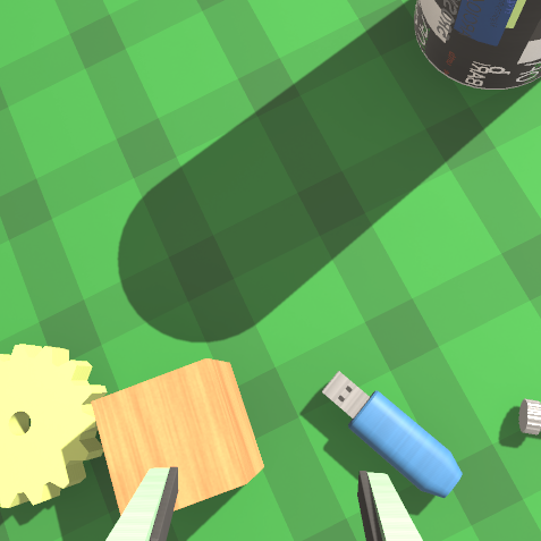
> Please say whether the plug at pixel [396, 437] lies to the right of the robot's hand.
Yes.
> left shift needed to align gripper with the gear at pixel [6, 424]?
Yes.
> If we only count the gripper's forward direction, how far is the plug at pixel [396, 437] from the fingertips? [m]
About 0.059 m.
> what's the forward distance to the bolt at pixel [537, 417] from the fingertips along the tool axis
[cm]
About 6.0 cm.
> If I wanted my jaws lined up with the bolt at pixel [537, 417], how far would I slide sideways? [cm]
7.5 cm right.
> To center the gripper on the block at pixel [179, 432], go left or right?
Left.
